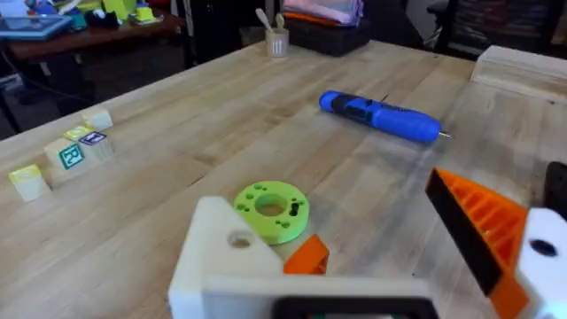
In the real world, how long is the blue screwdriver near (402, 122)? 22.9 centimetres.
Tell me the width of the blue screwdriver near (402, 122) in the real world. 4.3 centimetres.
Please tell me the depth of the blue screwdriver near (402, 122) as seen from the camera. 50.9 centimetres.
